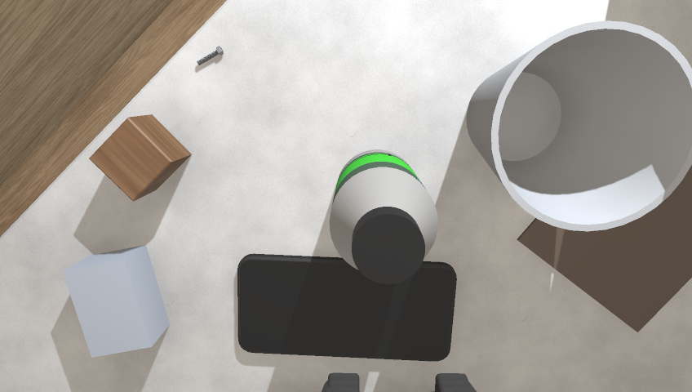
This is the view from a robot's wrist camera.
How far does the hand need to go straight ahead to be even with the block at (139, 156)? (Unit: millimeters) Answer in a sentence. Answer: Along the tool axis, the block at (139, 156) sits beyond the tool tip by 184 millimeters.
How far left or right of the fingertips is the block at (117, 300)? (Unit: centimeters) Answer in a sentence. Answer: The off-center distance of the block at (117, 300) from the gripper centerline is 15.7 centimeters to the left.
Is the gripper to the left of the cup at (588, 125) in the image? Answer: yes
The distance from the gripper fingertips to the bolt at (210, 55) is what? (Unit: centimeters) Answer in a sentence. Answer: The separation between the fingertips and the bolt at (210, 55) measures 25.0 centimeters.
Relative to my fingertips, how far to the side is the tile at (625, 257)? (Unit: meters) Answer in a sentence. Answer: Lining my fingers up with the tile at (625, 257) takes a sideways move of 0.172 meters to the right.
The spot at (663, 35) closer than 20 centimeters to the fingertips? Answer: no
